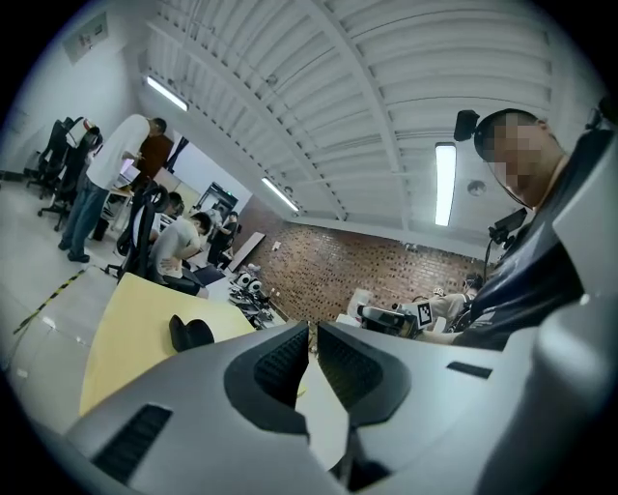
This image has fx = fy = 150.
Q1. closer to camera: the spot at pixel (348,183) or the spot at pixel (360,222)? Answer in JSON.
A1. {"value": "spot at pixel (348,183)"}

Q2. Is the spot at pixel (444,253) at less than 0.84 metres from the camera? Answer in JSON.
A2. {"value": false}

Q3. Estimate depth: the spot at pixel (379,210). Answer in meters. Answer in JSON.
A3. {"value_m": 2.81}

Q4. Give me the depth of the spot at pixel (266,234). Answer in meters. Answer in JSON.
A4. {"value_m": 5.39}

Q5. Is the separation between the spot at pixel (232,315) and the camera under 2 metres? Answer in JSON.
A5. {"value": true}

